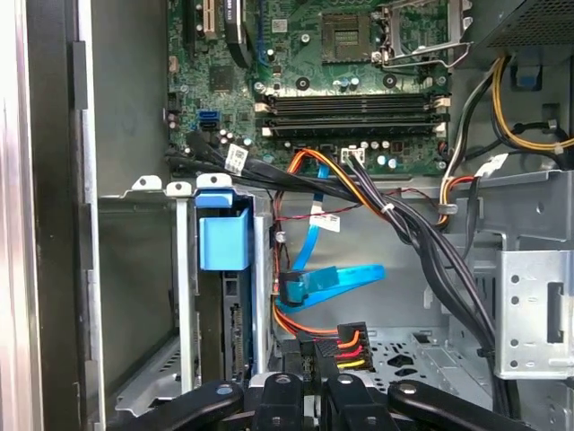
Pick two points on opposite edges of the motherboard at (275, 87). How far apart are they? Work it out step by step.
Real span ≈ 24.3 cm
Edges: (169, 87), (448, 87)
Span in pixels = 448 − 169 = 279 px
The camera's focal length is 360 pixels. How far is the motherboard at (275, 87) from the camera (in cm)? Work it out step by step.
Depth = focal length × real span ÷ span in pixels = 360 × 24.3 ÷ 279 = 31.4 cm
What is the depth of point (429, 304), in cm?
26.7
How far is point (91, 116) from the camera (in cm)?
16.7
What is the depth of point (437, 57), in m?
0.291
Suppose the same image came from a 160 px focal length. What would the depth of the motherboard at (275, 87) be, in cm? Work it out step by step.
Depth = focal length × real span ÷ span in pixels = 160 × 24.3 ÷ 279 = 13.9 cm
